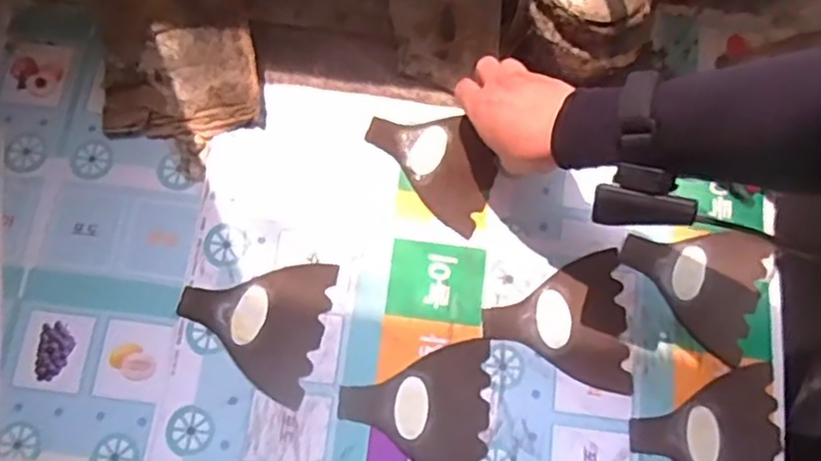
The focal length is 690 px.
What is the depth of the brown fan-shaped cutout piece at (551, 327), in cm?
59.3
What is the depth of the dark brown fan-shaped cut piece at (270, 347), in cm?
58.2
